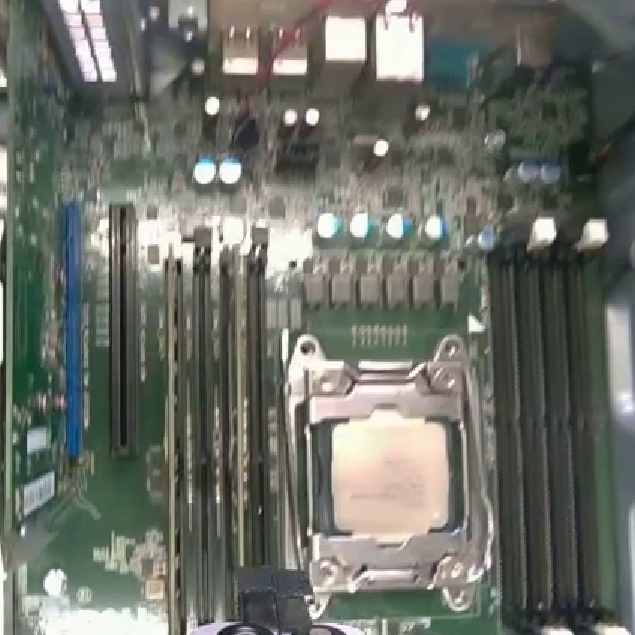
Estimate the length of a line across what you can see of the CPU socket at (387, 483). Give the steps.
Actual span ≈ 8.3 cm
Edge pixels: (387, 363), (387, 589)
Apparent span = 589 - 363 = 226 px
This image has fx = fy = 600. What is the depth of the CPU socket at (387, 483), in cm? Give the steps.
Distance = focal length * actual span / apparent span = 600 * 8.3 / 226 = 22.0 cm
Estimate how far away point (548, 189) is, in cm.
23.3
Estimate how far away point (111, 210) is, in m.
0.215
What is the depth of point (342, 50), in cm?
20.2
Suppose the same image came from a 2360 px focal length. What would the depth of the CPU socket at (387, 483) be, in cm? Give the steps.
Distance = focal length * actual span / apparent span = 2360 * 8.3 / 226 = 86.7 cm
